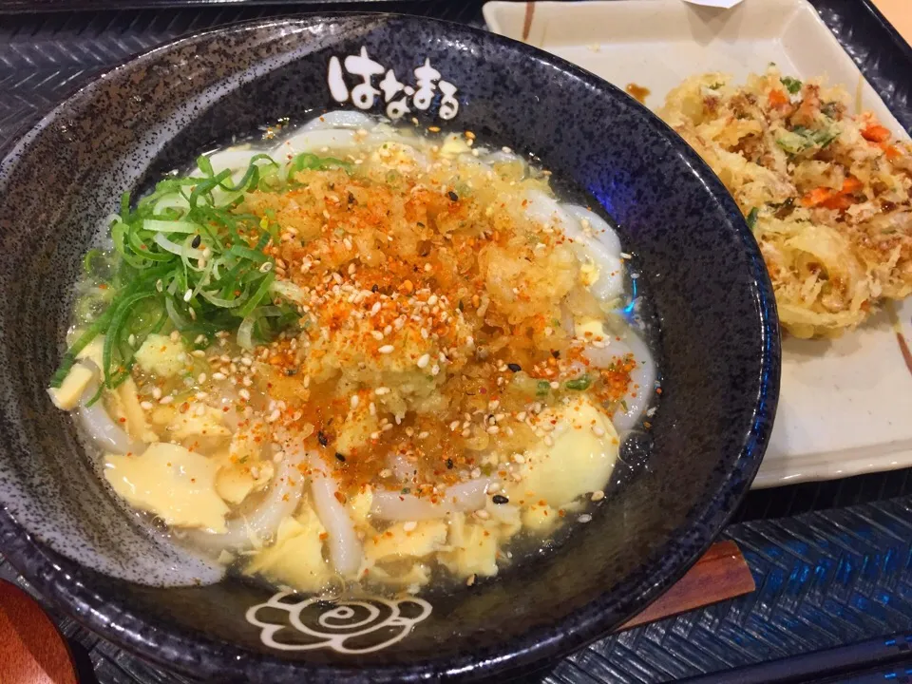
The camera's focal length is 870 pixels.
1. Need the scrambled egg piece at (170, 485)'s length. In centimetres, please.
3.2 cm
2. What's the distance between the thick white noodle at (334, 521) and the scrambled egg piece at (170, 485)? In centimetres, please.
4.0 cm
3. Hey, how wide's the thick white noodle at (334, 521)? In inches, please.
0.3 in
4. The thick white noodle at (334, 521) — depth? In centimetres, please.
21.4 cm
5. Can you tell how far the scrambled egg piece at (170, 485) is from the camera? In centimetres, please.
21.0 cm
